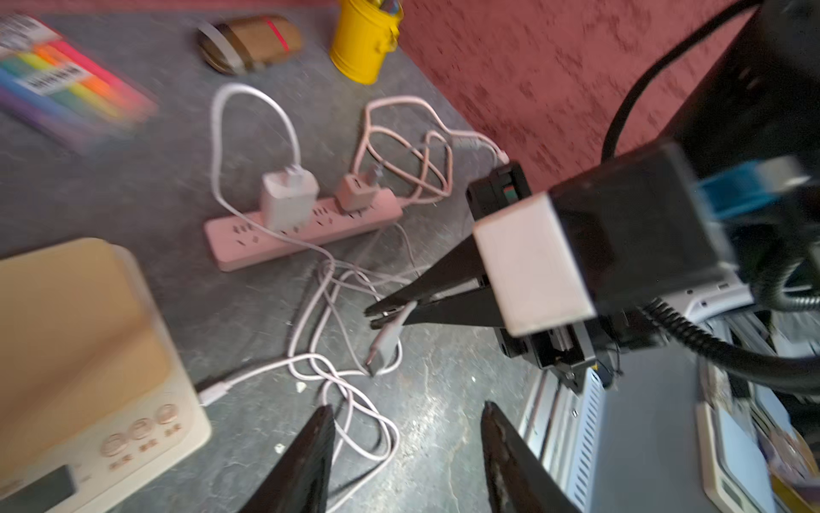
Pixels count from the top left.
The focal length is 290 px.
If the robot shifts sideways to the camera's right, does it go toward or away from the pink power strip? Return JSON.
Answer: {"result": "away from"}
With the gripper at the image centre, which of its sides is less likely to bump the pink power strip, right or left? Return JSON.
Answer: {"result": "right"}
